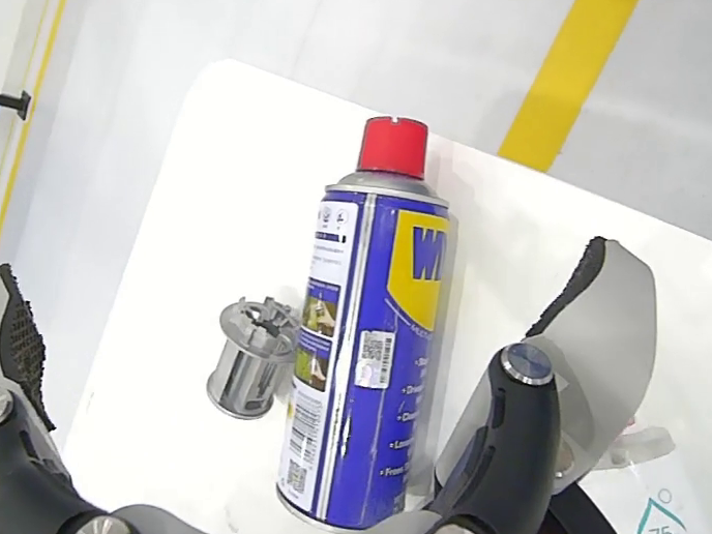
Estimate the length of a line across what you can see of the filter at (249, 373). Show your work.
Actual size ≈ 7.2 cm
Endpoints: (241, 418), (264, 300)
Size in pixels = √((264 - 241)² + (418 - 300)²) = 120 px
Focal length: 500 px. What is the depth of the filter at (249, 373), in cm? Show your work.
Depth = focal length × actual size / size in pixels = 500 × 7.2 / 120 = 30.0 cm
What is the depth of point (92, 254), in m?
2.02
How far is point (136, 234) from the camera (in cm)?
181.2
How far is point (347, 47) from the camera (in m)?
1.23
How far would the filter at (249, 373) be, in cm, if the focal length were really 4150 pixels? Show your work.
Depth = focal length × actual size / size in pixels = 4150 × 7.2 / 120 = 249.0 cm
